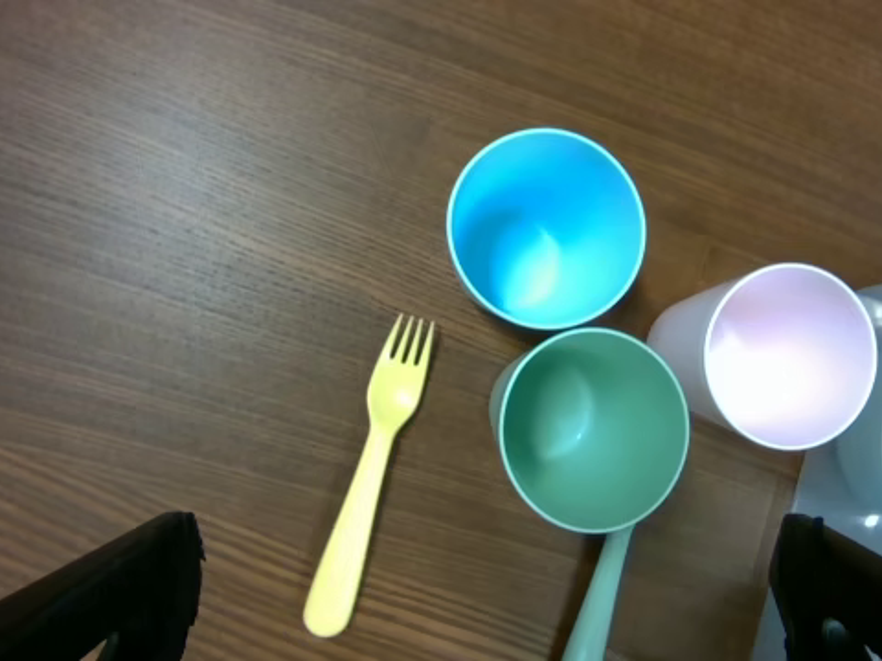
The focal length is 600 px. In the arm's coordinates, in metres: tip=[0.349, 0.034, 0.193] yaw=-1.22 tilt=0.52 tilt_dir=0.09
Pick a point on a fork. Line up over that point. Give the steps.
Fork: at (401, 368)
Spot straight below the gripper: (428, 416)
Error right in the image: about -0.014 m
Error up in the image: about 0.024 m
Image right, in the arm's axes = (cos(yaw), sin(yaw)) = (cos(-1.22), sin(-1.22)) = (0.344, -0.939)
Image up, in the arm's axes = (-sin(yaw), cos(yaw)) = (0.939, 0.344)
Move = error right * image right + error up * image up = -0.014 * (0.344, -0.939) + 0.024 * (0.939, 0.344) = (0.018, 0.021) m
Goal = tip + move = (0.349, 0.034) + (0.018, 0.021) = (0.367, 0.055) m
Length of the move = sqrt(0.018^2 + 0.021^2) = 0.028 m
Lined up before moving (within 0.02 m)? 0.028 >= 0.02, so no
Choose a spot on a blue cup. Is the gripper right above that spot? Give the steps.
Blue cup: at (548, 230)
Spot straight below the gripper: (428, 416)
Error right in the image: about 0.059 m
Error up in the image: about 0.094 m
Image right, in the arm's axes = (cos(yaw), sin(yaw)) = (cos(-1.22), sin(-1.22)) = (0.344, -0.939)
Image up, in the arm's axes = (-sin(yaw), cos(yaw)) = (0.939, 0.344)
Move = error right * image right + error up * image up = 0.059 * (0.344, -0.939) + 0.094 * (0.939, 0.344) = (0.109, -0.023) m
Goal = tip + move = (0.349, 0.034) + (0.109, -0.023) = (0.458, 0.011) m
Length of the move = sqrt(0.109^2 + (-0.023)^2) = 0.111 m
Lined up (within 0.02 m)? 0.111 >= 0.02, so no
